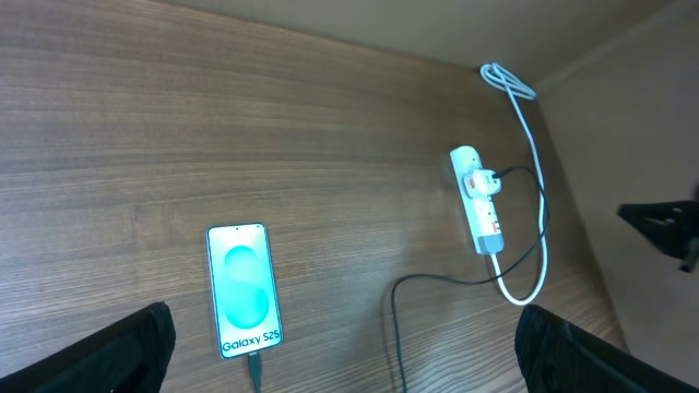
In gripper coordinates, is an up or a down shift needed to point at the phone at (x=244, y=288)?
down
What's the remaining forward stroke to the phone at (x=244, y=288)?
9.7 inches
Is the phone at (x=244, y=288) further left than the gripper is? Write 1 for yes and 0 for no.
1
